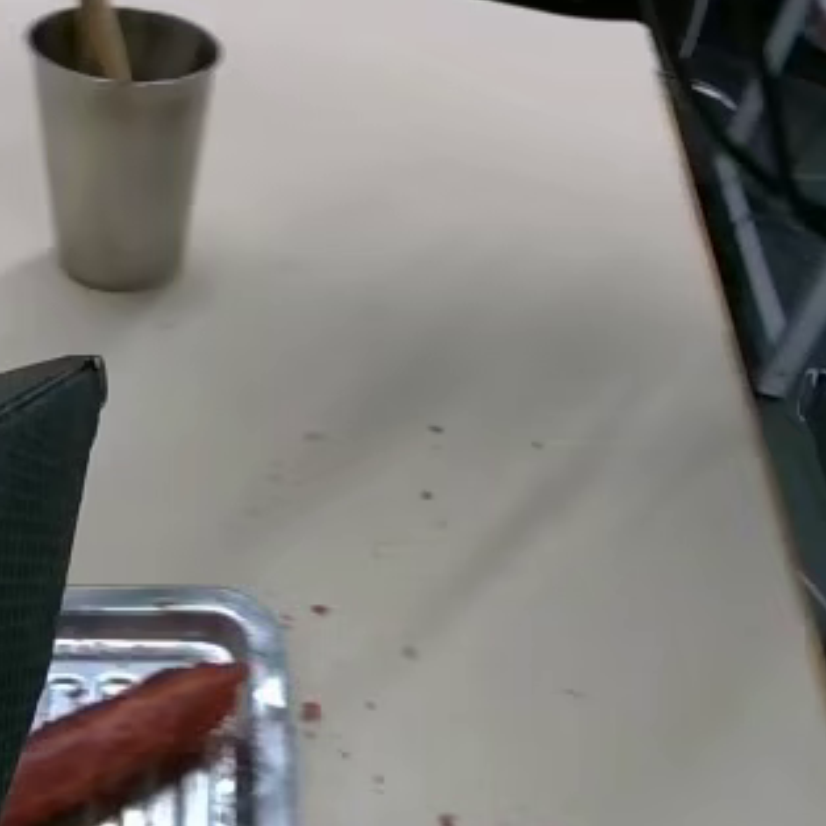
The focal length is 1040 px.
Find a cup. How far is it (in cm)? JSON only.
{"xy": [124, 140], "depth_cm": 32.2}
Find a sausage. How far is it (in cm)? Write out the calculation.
Location: (96, 753)
Opposite edges: (96, 705), (134, 788)
Apparent size = √((134 − 96)² + (788 − 705)²) = 91 px
Actual size ≈ 1.9 cm
Distance = focal length × actual size / apparent size = 1040 × 1.9 / 91 = 21.7 cm
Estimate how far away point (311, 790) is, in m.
0.224
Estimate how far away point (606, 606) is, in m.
0.283
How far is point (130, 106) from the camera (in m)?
0.315
